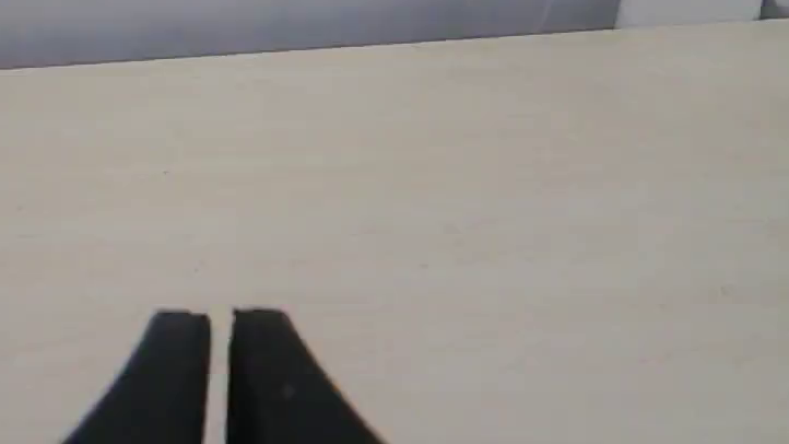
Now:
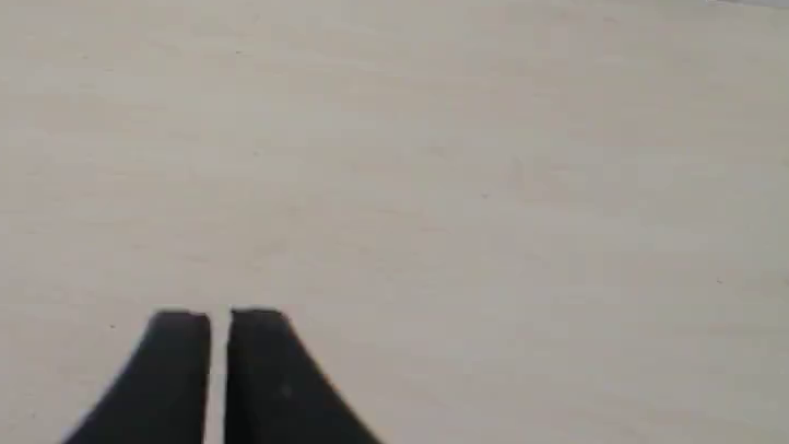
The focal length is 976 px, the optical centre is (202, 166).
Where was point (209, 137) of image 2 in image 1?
[153, 261]
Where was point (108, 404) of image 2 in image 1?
on the gripper
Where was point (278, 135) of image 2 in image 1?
[220, 245]
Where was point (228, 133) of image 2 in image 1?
[172, 254]
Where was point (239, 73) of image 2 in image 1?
[174, 192]
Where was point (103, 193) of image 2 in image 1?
[58, 339]
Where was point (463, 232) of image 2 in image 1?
[414, 304]
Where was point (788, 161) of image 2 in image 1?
[709, 170]
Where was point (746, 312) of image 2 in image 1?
[697, 327]
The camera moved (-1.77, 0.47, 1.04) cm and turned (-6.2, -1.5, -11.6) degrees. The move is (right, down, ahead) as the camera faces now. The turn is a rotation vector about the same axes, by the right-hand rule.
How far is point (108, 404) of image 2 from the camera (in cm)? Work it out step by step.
Match in image 1: it moves with the camera, so can't triangulate
Estimated depth ≈ 9.1 cm
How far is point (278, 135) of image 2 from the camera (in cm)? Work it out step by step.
Match in image 1: (220, 245)
Lens distortion: small
Corrected for the turn = (220, 245) rotated by (6.2, 1.5, 11.6) degrees = (240, 145)
Disparity in x = 240 - 278 = -38 px
Pixels from centre = 240 - 202 = 38 px
Depth = (focal length · move right - pixels from centre · move ahead) / disparity = (976 · (-1.77) - 38 · 1.04) / (-38) = (-1727.52 - 39.52) / (-38) = -1767.04 / (-38) = 46.5 cm
